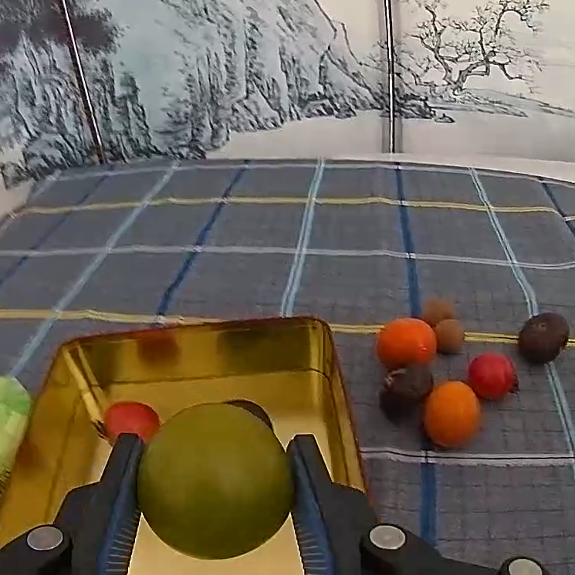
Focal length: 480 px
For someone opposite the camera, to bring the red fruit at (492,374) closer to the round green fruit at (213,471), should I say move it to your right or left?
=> right
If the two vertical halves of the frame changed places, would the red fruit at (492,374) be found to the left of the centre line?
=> yes
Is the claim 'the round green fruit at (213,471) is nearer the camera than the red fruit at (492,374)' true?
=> yes
